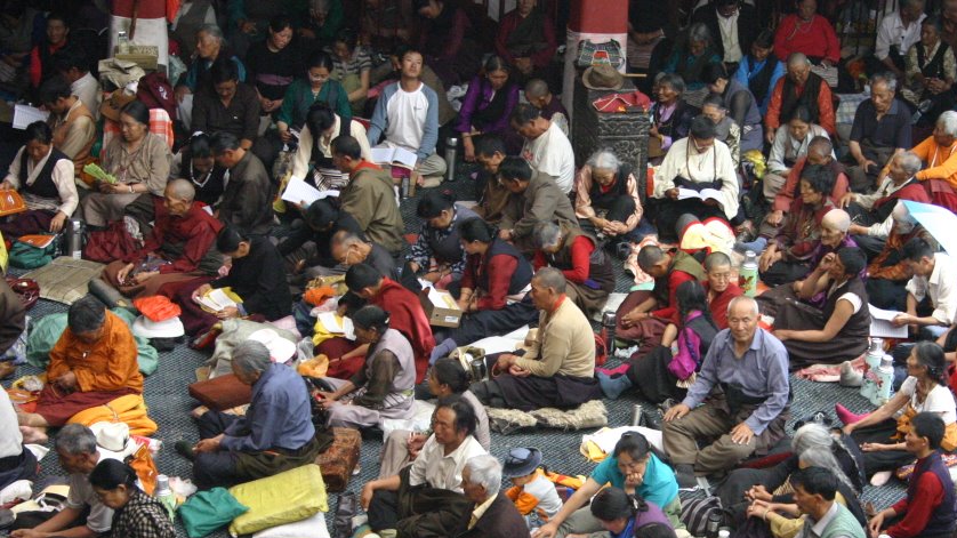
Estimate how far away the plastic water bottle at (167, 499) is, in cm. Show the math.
Endpoints: (158, 474), (174, 518)
Real span ≈ 26.4 cm
Apparent span = √((174 - 158)² + (518 - 474)²) = 47 px
Focal length ≈ 1760 px
Distance from the camera = focal length × real span / apparent span = 1760 × 26.4 / 47 = 988.6 cm
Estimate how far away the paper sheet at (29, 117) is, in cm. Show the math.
Endpoints: (12, 116), (48, 116)
Real span ≈ 28.5 cm
Apparent span = 48 - 12 = 36 px
Distance from the camera = focal length × real span / apparent span = 1760 × 28.5 / 36 = 1393.3 cm
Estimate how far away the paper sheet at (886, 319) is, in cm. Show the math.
Endpoints: (869, 326), (908, 326)
Real span ≈ 26.4 cm
Apparent span = 908 - 869 = 39 px
Distance from the camera = focal length × real span / apparent span = 1760 × 26.4 / 39 = 1191.4 cm
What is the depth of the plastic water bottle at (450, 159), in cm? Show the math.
Endpoints: (452, 137), (450, 181)
Real span ≈ 35.5 cm
Apparent span = √((452 - 450)² + (181 - 137)²) = 44 px
Distance from the camera = focal length × real span / apparent span = 1760 × 35.5 / 44 = 1420.0 cm
